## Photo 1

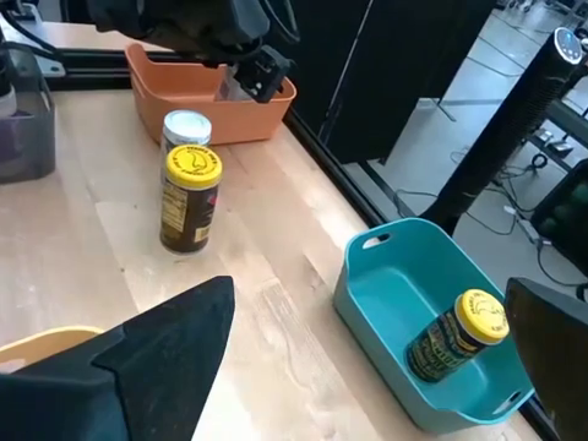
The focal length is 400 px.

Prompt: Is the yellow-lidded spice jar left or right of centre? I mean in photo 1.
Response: left

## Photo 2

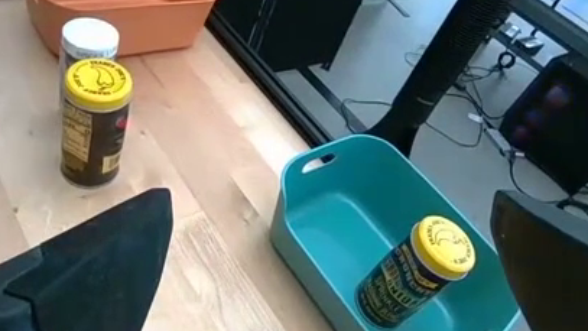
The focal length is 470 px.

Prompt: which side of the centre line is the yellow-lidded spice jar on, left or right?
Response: right

